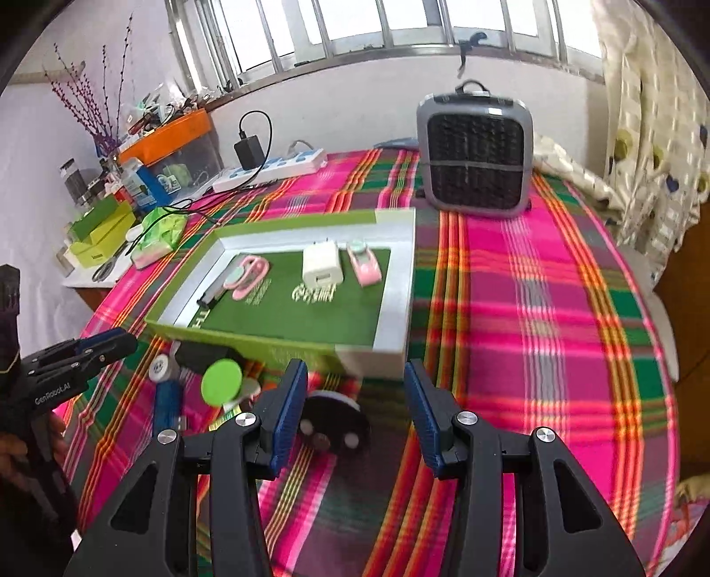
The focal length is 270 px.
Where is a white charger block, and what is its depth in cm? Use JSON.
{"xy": [321, 257], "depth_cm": 23.2}
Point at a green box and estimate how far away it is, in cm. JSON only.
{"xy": [383, 229], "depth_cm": 25.2}
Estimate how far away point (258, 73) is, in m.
0.56
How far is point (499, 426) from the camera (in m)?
0.13
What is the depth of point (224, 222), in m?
0.39
